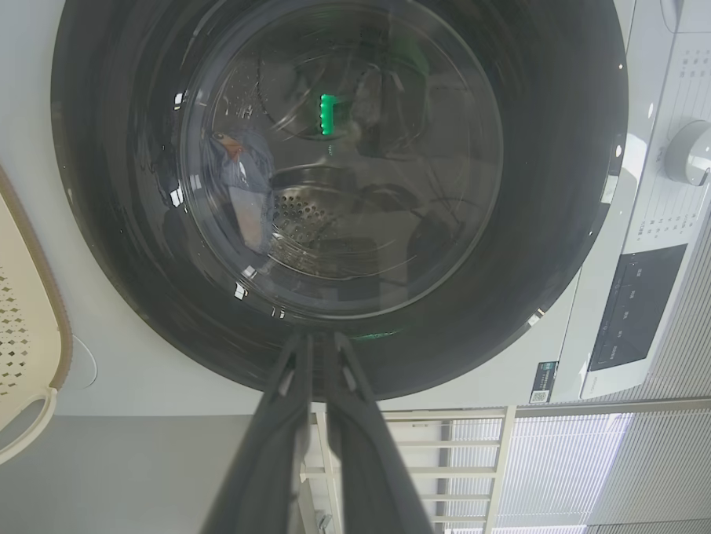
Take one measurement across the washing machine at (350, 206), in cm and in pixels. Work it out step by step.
Real size ≈ 56.6 cm
Edge pixels: (71, 206), (705, 206)
Apparent size = 705 - 71 = 634 px
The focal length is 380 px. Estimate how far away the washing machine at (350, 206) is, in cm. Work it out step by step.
Distance from the camera = focal length · real size / apparent size = 380 · 56.6 / 634 = 33.9 cm
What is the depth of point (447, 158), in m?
0.344
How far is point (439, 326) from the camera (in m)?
0.374
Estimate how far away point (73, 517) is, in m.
0.534
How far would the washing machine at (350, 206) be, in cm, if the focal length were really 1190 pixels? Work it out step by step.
Distance from the camera = focal length · real size / apparent size = 1190 · 56.6 / 634 = 106.2 cm
